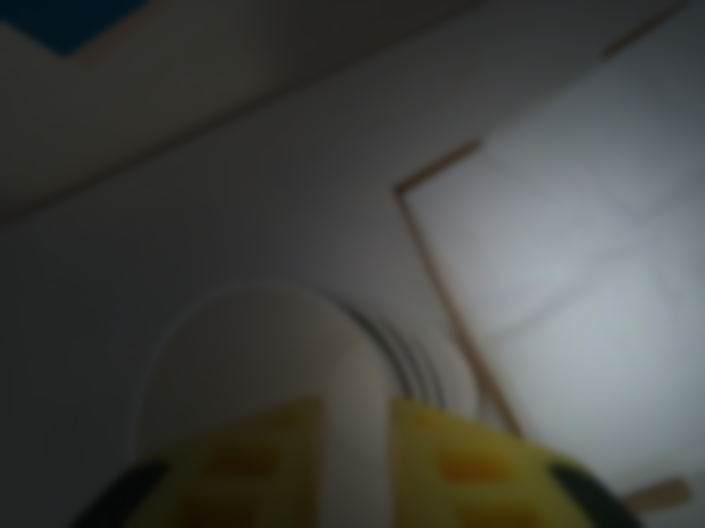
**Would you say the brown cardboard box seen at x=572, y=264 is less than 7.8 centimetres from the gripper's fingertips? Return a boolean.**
False

